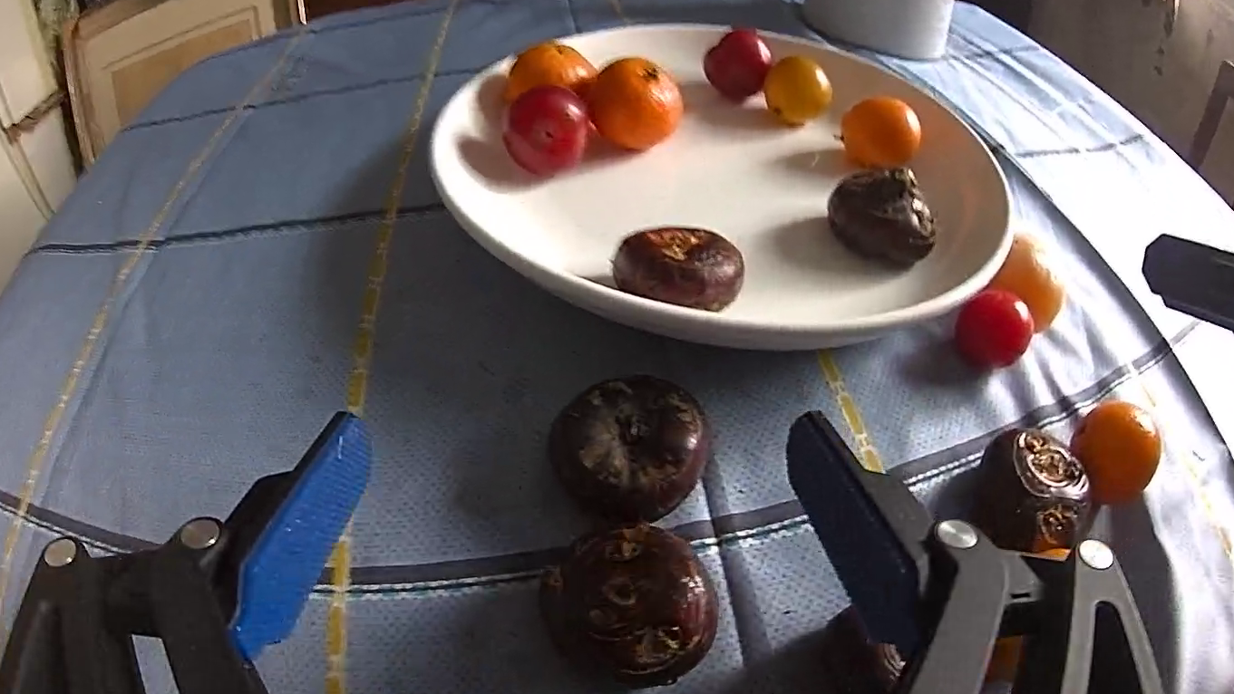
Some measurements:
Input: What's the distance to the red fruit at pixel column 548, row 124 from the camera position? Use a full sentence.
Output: The z-distance from the camera to the red fruit at pixel column 548, row 124 is 8.8 inches.
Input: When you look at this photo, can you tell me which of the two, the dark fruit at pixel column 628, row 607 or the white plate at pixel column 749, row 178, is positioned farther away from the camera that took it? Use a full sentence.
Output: From the camera's viewpoint, the farther of the dark fruit at pixel column 628, row 607 and the white plate at pixel column 749, row 178 is the white plate.
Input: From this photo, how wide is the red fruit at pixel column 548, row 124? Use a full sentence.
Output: The real width of the red fruit at pixel column 548, row 124 is roughly 1.4 inches.
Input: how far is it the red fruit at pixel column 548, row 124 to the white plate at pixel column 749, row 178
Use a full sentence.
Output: Measured in 3D, the distance from the red fruit at pixel column 548, row 124 to the white plate at pixel column 749, row 178 is 3.7 inches.
